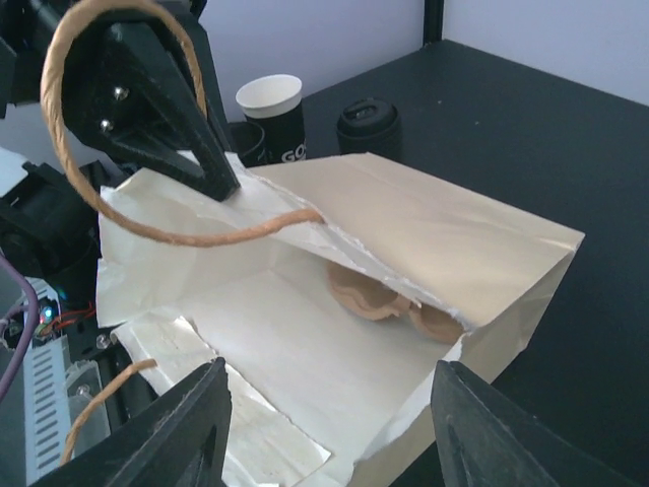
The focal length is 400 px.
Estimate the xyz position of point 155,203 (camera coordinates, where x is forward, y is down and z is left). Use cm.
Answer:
(22.6, -2.3, 9.7)

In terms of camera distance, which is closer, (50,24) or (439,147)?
(50,24)

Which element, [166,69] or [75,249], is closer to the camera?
[166,69]

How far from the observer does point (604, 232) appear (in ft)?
1.36

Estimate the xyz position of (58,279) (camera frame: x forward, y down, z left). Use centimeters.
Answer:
(40.3, 3.7, 27.5)

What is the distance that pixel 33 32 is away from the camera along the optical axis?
0.15m

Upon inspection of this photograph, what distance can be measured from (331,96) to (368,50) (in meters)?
0.19

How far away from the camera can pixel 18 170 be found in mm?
349

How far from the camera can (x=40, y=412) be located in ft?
1.19

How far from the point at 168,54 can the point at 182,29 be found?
0.042ft

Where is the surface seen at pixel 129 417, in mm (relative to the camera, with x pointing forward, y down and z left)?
(349, 155, 174)

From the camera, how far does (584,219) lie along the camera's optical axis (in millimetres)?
431

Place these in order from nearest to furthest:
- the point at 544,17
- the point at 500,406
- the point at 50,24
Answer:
the point at 500,406 < the point at 50,24 < the point at 544,17

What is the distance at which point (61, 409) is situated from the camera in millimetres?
362

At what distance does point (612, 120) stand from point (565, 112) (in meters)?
0.06

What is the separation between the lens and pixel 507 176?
0.50 meters

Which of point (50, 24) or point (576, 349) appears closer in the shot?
point (50, 24)

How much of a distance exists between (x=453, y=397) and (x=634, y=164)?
541 mm

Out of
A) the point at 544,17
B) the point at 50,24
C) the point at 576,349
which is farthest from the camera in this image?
the point at 544,17

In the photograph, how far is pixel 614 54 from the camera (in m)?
0.59

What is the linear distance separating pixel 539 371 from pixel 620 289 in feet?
0.40

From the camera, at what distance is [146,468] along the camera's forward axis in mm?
60

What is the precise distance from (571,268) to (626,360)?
0.322 ft
